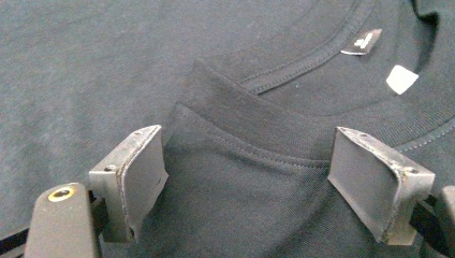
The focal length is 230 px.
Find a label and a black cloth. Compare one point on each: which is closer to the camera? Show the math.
Label: at (401, 77), depth ~ 12.6 cm
Black cloth: at (251, 203), depth ~ 9.2 cm
Compare the depths: 9.2 < 12.6
Closer: black cloth
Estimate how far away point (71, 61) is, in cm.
13.8
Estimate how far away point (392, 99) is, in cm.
11.9
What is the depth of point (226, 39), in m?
0.139
